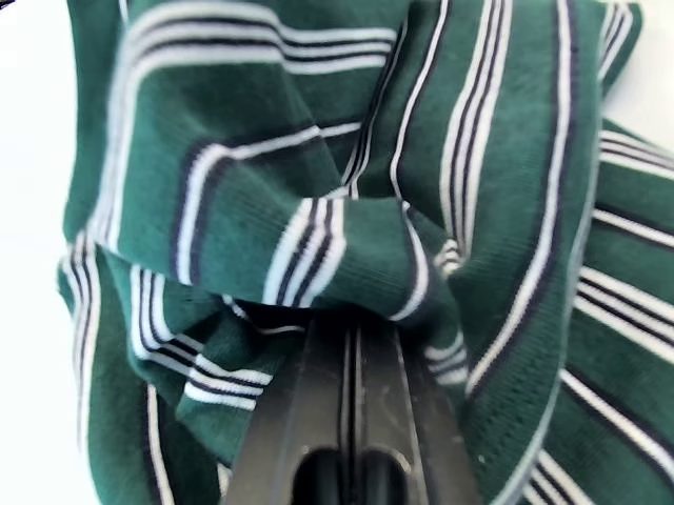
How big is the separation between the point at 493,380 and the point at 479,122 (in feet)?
0.241

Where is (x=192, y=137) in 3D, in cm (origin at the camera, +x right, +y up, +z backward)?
(-3.0, 2.7, -6.2)

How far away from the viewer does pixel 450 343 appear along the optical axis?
0.075 metres

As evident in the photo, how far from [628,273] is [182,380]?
0.126m

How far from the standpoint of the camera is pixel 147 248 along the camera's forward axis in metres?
0.066

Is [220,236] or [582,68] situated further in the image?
[582,68]

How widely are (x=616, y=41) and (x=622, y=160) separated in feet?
0.216

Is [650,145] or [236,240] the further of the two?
[650,145]

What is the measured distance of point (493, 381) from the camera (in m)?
0.081

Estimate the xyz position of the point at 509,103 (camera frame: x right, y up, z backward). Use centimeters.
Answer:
(4.8, 5.1, -9.4)

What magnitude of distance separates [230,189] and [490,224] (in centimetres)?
6.8

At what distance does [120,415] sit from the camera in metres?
0.083

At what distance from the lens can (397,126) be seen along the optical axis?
108mm

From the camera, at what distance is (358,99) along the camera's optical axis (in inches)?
4.18

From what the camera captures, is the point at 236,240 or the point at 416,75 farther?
the point at 416,75

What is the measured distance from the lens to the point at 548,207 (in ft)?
0.281

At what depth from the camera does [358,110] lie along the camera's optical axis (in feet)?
0.352

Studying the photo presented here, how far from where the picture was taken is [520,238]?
8.5 centimetres

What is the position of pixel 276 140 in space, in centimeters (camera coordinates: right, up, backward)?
(-1.6, 3.2, -7.5)

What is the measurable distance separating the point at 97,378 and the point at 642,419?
14.6cm
